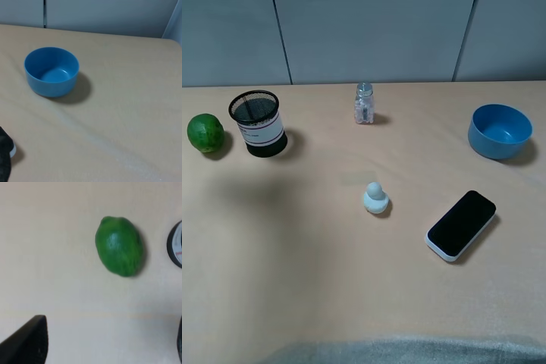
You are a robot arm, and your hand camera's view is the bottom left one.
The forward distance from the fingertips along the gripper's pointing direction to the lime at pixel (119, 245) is 16.1 cm.
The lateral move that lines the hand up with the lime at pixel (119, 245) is 1.6 cm right.
